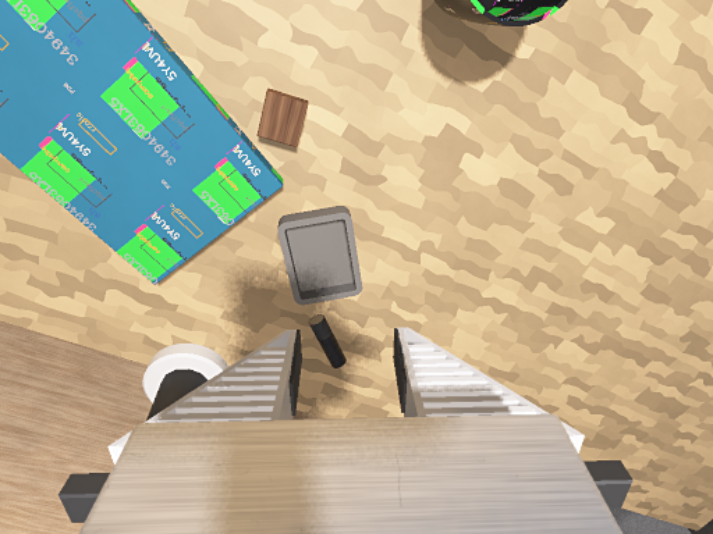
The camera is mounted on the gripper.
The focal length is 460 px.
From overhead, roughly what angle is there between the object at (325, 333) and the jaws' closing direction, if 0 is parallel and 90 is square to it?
69°
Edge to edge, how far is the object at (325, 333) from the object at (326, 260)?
2.5 cm
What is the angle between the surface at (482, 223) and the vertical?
90°
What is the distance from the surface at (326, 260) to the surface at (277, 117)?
15.0 cm
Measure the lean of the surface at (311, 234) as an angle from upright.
90°
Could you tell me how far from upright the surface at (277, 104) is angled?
90°
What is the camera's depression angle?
61°
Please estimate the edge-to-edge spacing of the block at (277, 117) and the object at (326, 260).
6.5 cm
